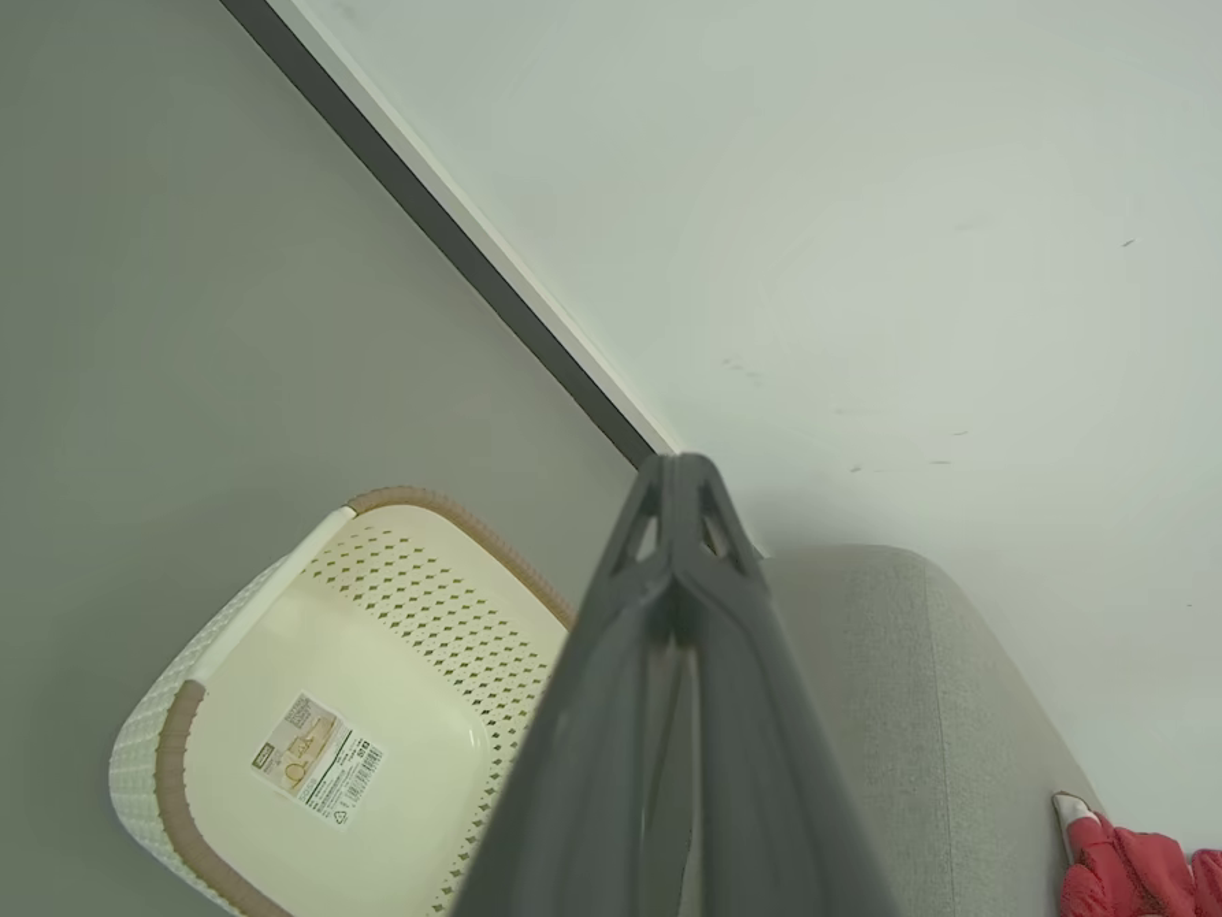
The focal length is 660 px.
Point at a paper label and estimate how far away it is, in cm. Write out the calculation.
Position in the image: (316, 761)
Endpoints: (273, 728), (366, 792)
Apparent span = √((366 - 273)² + (792 - 728)²) = 113 px
Real span ≈ 8.4 cm
Depth = focal length · real span / apparent span = 660 · 8.4 / 113 = 49.1 cm
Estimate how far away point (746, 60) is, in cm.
55.3
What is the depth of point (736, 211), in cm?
63.5
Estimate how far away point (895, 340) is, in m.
0.693
